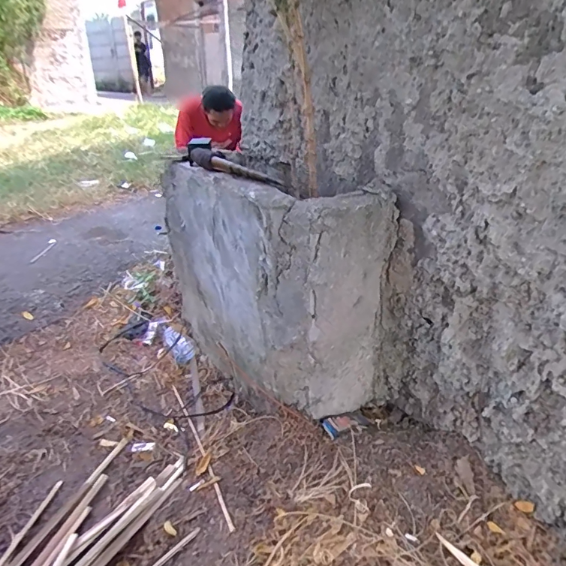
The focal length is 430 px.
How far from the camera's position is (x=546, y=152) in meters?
0.647

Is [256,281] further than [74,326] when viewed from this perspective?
No

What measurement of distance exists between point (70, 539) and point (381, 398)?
75.8 centimetres

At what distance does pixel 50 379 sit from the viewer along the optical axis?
133.7 cm

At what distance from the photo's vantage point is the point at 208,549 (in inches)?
33.75

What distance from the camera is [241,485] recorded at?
3.131ft

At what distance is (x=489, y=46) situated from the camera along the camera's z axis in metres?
0.682

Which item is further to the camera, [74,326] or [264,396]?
[74,326]

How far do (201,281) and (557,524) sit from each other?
96.4cm

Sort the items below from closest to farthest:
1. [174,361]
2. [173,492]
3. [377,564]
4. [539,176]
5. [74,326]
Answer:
1. [539,176]
2. [377,564]
3. [173,492]
4. [174,361]
5. [74,326]

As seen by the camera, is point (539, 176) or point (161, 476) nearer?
point (539, 176)

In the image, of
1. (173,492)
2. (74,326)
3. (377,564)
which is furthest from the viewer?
(74,326)

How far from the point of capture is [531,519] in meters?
0.824

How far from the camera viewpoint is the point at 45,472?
3.472 feet

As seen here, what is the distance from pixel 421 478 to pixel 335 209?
0.582 meters

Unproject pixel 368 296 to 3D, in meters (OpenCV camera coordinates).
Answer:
(0.195, 0.032, 0.982)

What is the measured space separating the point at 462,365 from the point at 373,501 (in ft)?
1.077

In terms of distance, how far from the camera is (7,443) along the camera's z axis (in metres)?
1.139

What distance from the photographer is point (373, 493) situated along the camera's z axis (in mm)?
886

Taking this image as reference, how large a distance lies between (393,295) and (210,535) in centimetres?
63.3

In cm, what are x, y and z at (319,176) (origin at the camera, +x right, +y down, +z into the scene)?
(9.1, -26.4, 107.8)

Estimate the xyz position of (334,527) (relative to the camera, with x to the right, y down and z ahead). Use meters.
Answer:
(0.101, 0.480, 0.850)

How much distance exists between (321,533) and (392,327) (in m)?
0.457
